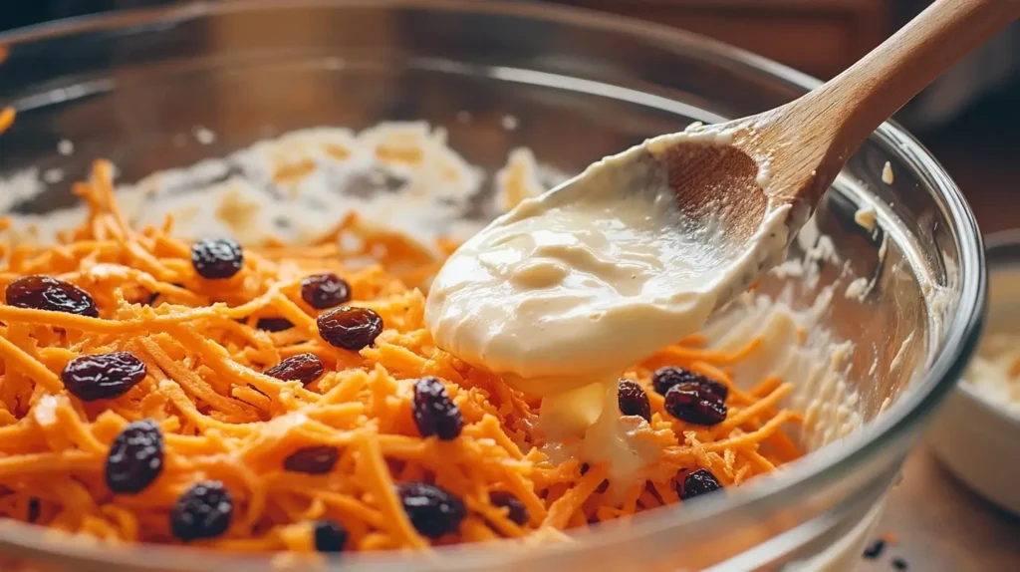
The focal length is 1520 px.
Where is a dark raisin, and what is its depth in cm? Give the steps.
Position in the image: (50, 296)
Edges: (7, 288), (98, 309)
Apparent size = √((98 − 7)² + (309 − 288)²) = 93 px
Physical size ≈ 1.4 cm
Distance = focal length × physical size / apparent size = 1520 × 1.4 / 93 = 22.9 cm
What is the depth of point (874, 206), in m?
0.233
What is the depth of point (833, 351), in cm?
23.8
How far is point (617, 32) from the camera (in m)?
0.278
